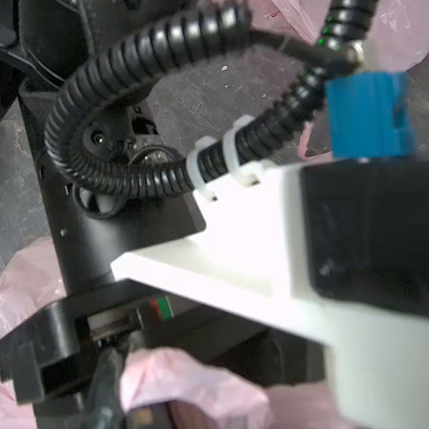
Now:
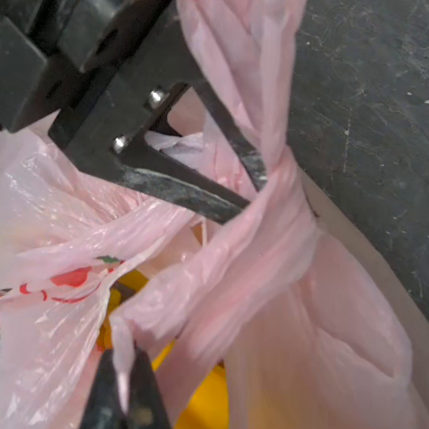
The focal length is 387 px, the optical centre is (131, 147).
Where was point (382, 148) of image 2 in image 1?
hidden
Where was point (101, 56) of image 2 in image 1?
moved
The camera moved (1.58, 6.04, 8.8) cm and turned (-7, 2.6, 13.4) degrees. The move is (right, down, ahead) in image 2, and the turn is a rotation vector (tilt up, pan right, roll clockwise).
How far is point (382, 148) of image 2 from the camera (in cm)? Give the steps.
In image 1: hidden, so can't triangulate
Depth by eye ≈ 32.3 cm
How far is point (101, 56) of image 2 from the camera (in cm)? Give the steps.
In image 1: it moved, so can't triangulate
Depth by eye ≈ 9.1 cm
